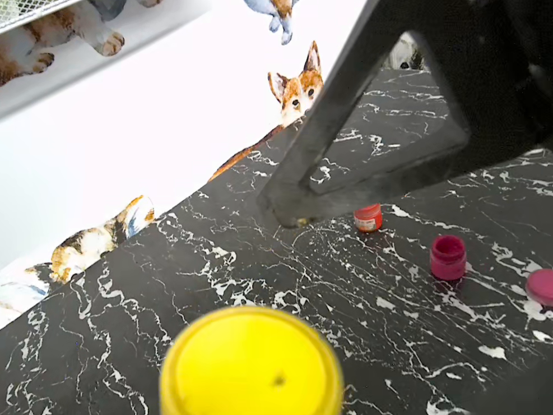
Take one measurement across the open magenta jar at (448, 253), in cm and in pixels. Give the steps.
True size ~ 4.5 cm
Opposite edges: (448, 235), (448, 281)
Size in the image = 281 - 235 = 46 px
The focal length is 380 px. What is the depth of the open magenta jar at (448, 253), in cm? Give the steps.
Depth = focal length * true size / size in the image = 380 * 4.5 / 46 = 37.2 cm
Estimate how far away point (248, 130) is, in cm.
77.2
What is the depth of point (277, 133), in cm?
81.7
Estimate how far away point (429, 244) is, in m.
0.43
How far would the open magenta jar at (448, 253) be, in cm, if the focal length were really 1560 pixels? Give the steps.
Depth = focal length * true size / size in the image = 1560 * 4.5 / 46 = 152.6 cm
